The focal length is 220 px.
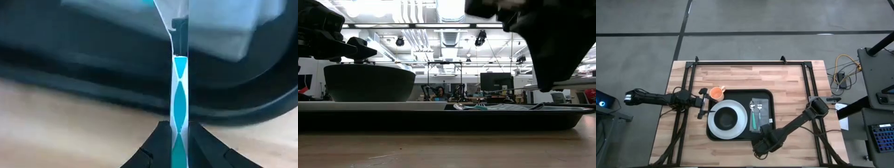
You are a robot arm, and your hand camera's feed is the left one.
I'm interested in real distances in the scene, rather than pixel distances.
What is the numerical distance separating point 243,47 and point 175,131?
76 millimetres

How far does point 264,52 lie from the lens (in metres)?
0.14

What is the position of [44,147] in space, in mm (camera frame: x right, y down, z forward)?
(-84, 51, 176)

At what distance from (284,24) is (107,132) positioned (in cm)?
14.3

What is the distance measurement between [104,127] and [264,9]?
0.14m

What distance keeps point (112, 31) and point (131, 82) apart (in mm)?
35

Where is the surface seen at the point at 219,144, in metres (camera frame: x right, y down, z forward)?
(0.025, 0.022, 0.074)

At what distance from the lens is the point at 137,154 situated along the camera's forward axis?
0.233 ft

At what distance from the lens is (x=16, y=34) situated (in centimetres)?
15.7

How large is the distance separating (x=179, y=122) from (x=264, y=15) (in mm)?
89

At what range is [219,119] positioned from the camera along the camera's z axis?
0.455 ft

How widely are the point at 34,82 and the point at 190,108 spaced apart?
10.5 centimetres

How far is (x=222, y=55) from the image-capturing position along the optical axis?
5.53 inches

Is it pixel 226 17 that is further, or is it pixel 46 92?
pixel 46 92

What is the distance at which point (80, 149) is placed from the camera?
0.570 ft

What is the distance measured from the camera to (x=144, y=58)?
0.15 meters

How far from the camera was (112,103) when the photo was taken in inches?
6.10

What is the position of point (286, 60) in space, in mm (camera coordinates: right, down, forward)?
(88, -15, 135)

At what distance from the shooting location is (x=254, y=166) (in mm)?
59

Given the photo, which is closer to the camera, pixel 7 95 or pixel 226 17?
pixel 226 17
